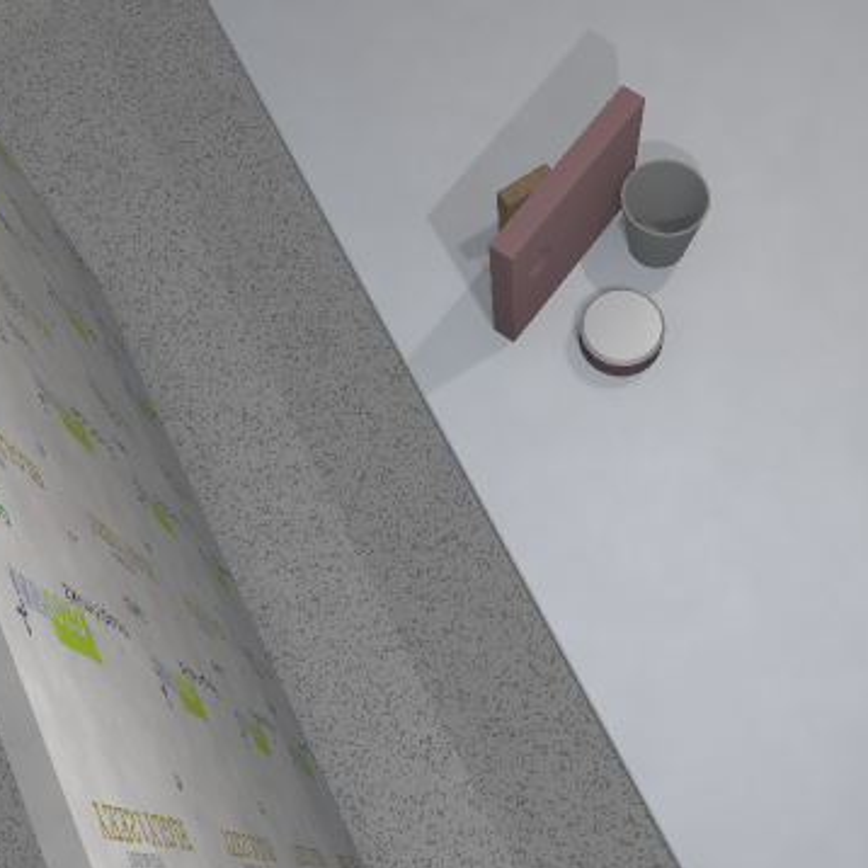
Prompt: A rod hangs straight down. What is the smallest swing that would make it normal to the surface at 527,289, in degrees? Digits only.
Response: 90

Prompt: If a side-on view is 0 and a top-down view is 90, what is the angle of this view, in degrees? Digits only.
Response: 68

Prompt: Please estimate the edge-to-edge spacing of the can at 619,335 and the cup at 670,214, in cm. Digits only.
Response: 4

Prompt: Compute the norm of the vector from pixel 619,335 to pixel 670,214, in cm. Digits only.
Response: 16

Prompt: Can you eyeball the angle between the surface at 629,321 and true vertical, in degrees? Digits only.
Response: 90

